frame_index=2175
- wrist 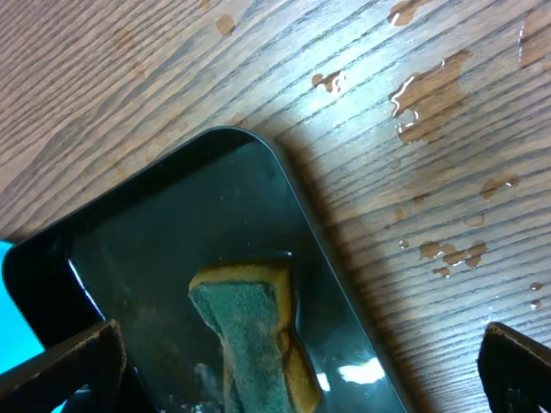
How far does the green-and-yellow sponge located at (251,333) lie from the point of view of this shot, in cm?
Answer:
19.5 cm or so.
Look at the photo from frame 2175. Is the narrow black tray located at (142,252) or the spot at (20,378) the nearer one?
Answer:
The spot at (20,378), by the look of it.
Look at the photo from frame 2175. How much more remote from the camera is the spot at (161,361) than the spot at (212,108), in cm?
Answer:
Around 5.5 cm deeper.
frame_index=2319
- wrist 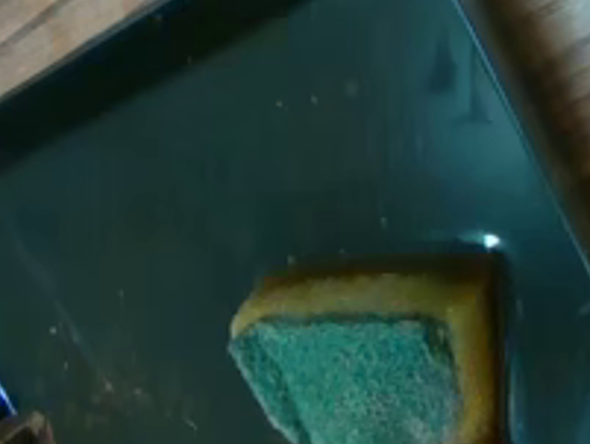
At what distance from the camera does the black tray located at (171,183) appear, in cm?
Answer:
Approximately 23.5 cm.
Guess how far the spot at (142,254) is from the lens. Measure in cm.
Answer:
Somewhere near 24.7 cm.
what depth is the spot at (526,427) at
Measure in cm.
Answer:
Somewhere near 21.8 cm.
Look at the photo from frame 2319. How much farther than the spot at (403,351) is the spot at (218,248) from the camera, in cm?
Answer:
About 4.6 cm further away.
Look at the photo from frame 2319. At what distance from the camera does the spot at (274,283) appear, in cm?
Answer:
Somewhere near 21.6 cm.
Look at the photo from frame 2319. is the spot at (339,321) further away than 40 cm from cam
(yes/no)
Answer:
no
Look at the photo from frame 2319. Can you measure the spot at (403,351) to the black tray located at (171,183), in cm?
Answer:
Looks like 7.5 cm.
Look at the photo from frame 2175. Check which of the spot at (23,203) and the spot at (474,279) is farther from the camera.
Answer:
The spot at (23,203) lies farther out.
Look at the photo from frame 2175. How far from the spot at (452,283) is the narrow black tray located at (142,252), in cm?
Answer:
roughly 18.2 cm
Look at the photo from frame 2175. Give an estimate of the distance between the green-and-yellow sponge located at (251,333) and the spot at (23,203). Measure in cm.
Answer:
Straight line: 18.3 cm.
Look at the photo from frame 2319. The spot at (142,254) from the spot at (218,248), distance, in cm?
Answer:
Around 2.1 cm, point to point.
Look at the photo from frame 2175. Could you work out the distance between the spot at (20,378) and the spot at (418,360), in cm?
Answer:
I get 19.5 cm.
